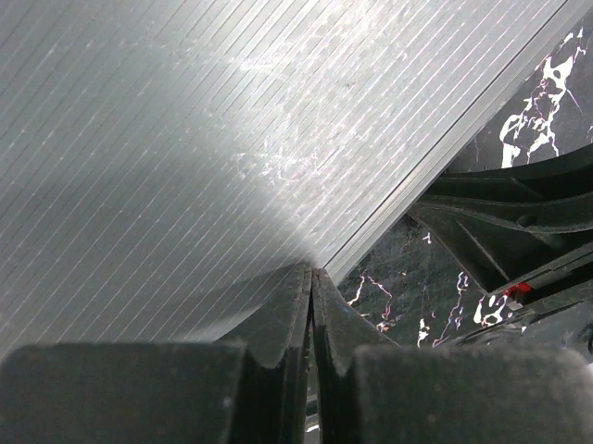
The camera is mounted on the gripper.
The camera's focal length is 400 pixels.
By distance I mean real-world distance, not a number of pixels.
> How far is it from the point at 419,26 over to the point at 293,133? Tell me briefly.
2.0 inches or so.
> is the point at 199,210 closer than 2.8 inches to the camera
No.
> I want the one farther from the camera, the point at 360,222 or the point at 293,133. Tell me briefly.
Farther: the point at 360,222
